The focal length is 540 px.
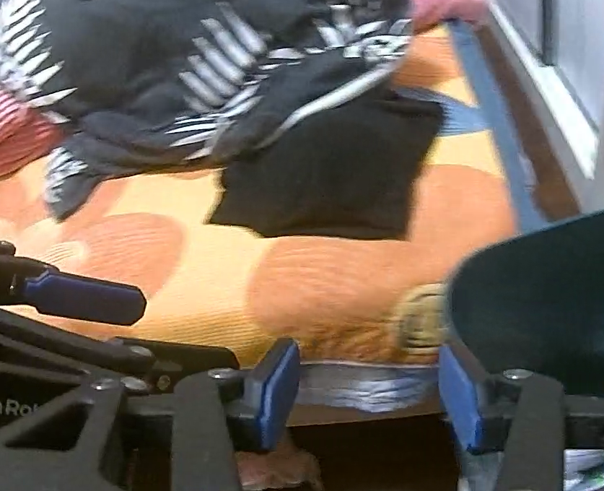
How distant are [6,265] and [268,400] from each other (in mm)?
135

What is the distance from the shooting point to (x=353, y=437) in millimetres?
781

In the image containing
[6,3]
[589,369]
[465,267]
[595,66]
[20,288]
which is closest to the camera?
[20,288]

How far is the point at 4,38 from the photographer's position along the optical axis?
2.270 ft

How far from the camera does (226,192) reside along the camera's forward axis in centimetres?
59.3

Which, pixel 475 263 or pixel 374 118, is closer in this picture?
pixel 475 263

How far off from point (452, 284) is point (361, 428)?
49.5cm

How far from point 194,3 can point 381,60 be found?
25.3 centimetres

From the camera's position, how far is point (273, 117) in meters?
0.58

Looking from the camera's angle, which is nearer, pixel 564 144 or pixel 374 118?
pixel 374 118

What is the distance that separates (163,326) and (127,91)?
340 millimetres

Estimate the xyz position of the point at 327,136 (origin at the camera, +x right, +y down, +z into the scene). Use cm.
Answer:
(2.5, -11.0, 53.9)

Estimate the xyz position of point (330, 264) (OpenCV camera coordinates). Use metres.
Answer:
(0.026, 0.017, 0.490)

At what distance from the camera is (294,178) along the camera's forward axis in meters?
0.53

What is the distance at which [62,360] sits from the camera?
12.1 centimetres

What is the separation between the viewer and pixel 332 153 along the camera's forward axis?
525 mm

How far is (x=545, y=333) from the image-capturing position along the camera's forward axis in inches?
17.89

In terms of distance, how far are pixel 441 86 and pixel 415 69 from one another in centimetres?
5.9

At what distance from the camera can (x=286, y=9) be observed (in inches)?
23.88

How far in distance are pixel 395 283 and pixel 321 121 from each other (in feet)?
0.64

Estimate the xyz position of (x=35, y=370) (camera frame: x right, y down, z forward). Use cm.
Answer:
(-6.1, 2.8, 10.8)

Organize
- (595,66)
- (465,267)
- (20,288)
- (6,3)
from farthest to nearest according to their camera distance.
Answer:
(595,66) → (6,3) → (465,267) → (20,288)

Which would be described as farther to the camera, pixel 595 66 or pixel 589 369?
pixel 595 66
